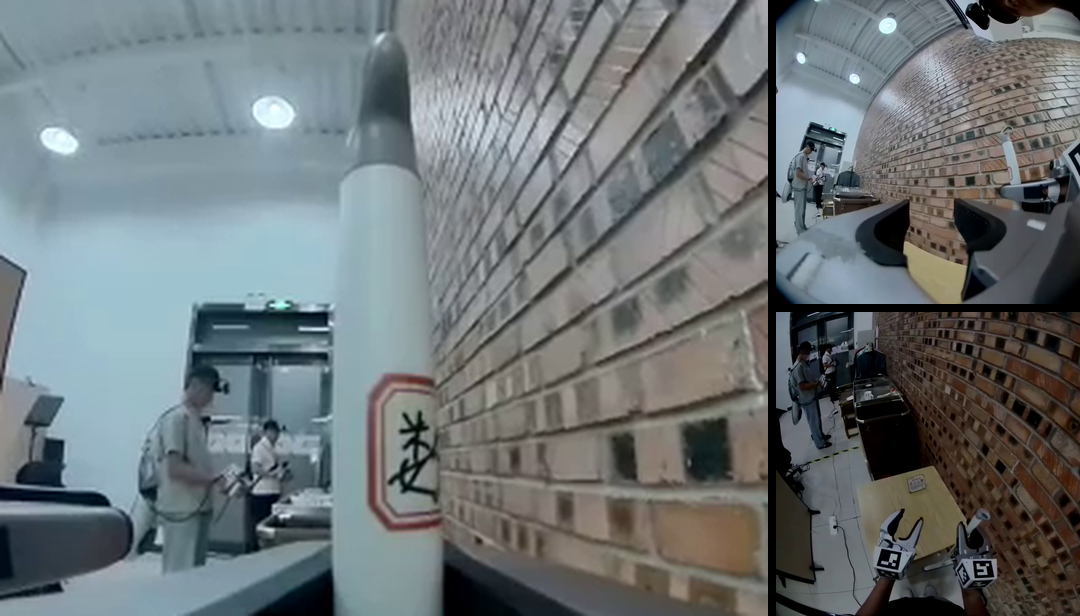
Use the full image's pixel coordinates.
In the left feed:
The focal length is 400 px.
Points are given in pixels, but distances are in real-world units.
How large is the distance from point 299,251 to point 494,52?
508.5cm

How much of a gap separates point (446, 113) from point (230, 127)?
572.5 cm

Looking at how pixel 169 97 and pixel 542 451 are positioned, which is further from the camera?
pixel 169 97

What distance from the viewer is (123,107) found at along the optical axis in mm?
5060

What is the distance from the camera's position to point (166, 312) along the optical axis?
5031mm

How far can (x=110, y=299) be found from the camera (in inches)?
196.10

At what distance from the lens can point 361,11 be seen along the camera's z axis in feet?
13.268

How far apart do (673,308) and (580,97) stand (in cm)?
27.7

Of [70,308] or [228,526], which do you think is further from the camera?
[70,308]

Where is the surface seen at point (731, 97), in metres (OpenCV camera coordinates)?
(0.235, -0.150, 0.208)

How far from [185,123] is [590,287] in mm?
6687

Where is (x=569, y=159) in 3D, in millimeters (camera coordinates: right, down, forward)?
(218, -181, 444)

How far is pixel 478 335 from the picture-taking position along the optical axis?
2.606 ft

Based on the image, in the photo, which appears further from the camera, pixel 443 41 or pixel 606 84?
pixel 443 41

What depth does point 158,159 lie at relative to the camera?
5.790m

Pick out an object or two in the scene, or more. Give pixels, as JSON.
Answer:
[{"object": "red-framed label", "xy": [406, 449]}]

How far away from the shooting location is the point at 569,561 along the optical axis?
0.386m

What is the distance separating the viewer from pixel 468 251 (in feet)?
2.918
